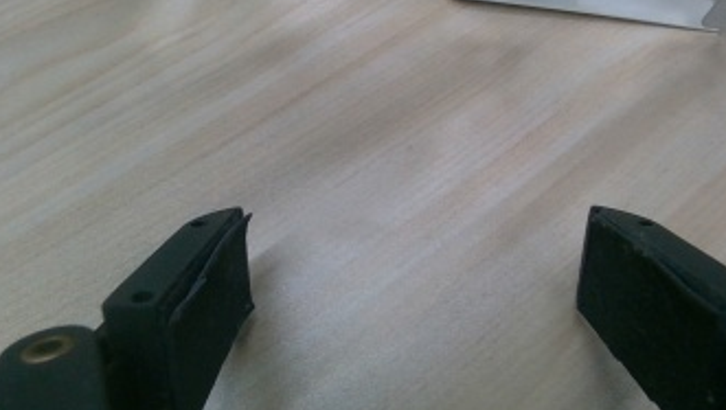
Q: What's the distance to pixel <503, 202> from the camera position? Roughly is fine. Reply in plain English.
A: Looking through the camera, pixel <503, 202> is about 117 millimetres away.
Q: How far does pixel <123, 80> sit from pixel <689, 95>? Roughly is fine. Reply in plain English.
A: The distance of pixel <689, 95> from pixel <123, 80> is about 158 millimetres.
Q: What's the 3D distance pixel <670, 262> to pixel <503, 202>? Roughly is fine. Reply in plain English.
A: The distance of pixel <670, 262> from pixel <503, 202> is about 49 millimetres.
